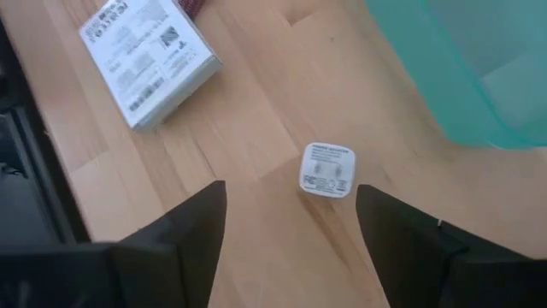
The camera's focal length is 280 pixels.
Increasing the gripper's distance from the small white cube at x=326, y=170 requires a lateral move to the left.
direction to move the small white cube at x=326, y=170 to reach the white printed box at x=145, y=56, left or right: left
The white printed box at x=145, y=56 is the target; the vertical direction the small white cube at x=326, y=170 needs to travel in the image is up.
